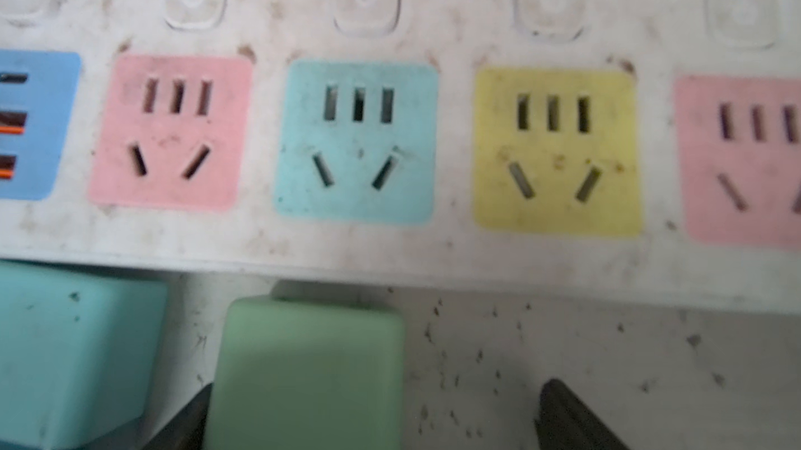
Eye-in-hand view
Along the viewing direction, how far away is the green plug? (in cm) A rough figure will do. Tell me briefly.
Answer: About 8 centimeters.
Find the gripper-frame vertical offset from the pointing axis to the power strip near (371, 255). (in cm) A rough figure will do. Tell me briefly.
Answer: Should be 4 centimeters up.
Left or right: where is the green plug relative to the jaws? Tell me briefly.
Answer: Left.
